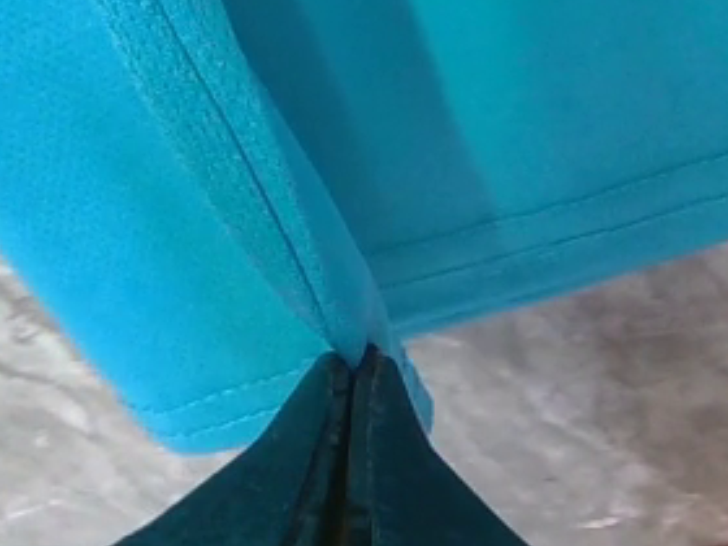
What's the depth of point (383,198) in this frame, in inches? Roughly 6.4 inches
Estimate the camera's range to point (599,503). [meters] Roughly 0.231 meters
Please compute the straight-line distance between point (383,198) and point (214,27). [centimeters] Roughly 4.9 centimeters
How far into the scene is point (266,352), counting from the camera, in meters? Roughly 0.169 meters
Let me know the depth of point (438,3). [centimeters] Roughly 14.3 centimeters
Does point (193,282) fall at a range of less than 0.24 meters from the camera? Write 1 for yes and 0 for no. 1
